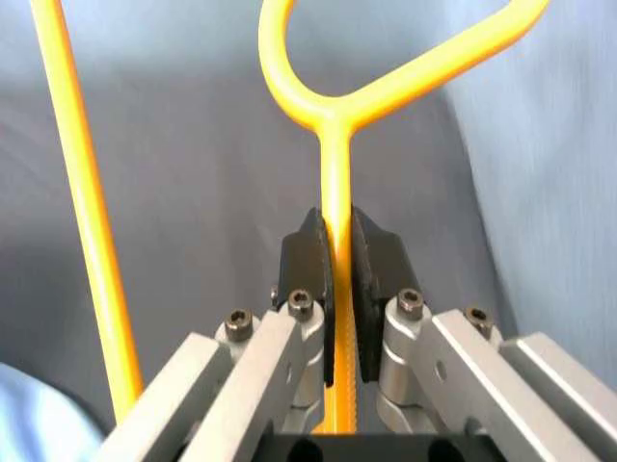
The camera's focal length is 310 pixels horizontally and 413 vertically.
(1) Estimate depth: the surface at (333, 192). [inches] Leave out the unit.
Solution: 5.0
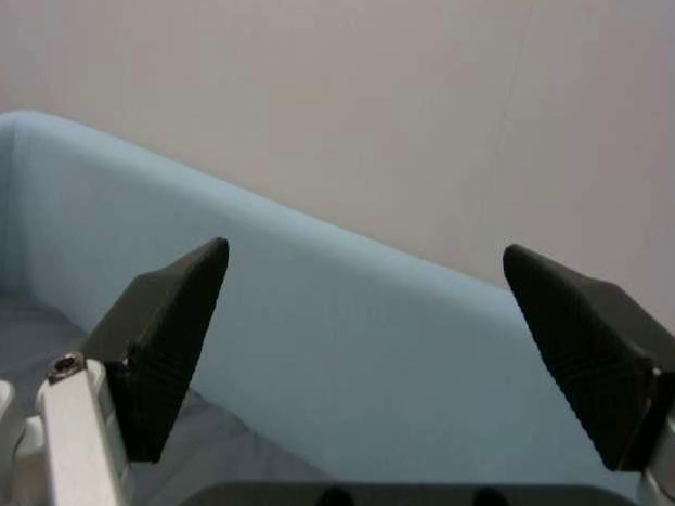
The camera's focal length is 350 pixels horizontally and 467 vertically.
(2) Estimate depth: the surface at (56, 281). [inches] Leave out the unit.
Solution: 36.7
